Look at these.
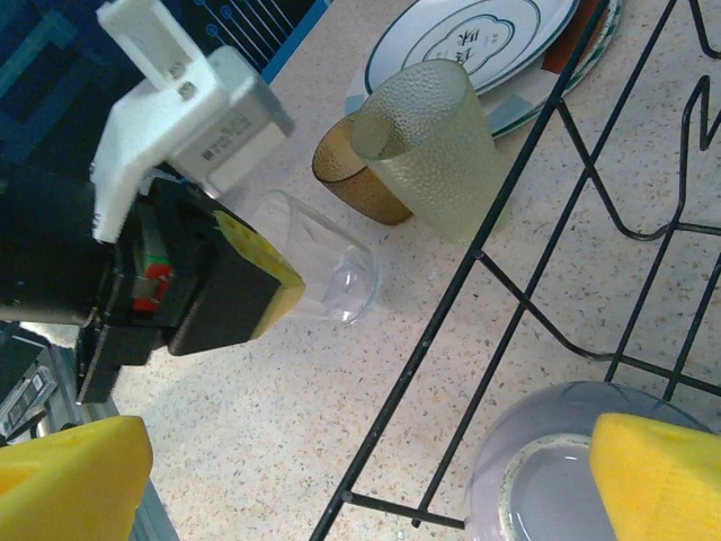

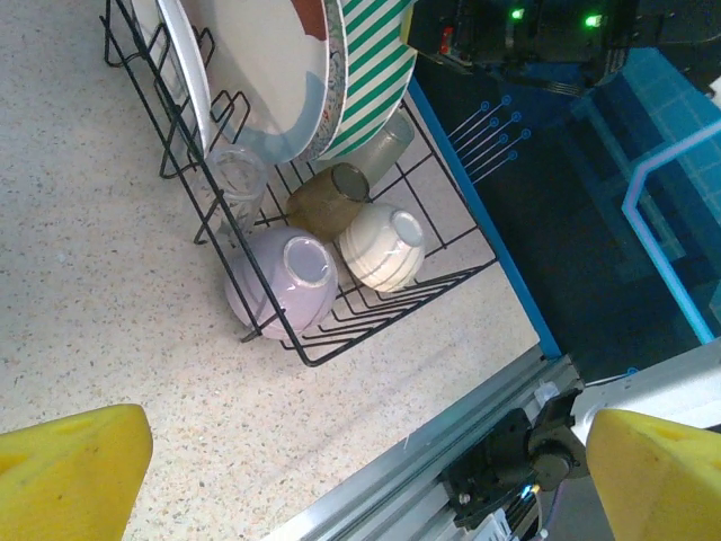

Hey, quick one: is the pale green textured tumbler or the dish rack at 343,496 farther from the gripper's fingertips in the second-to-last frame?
pale green textured tumbler
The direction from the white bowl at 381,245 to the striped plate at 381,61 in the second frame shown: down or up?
up
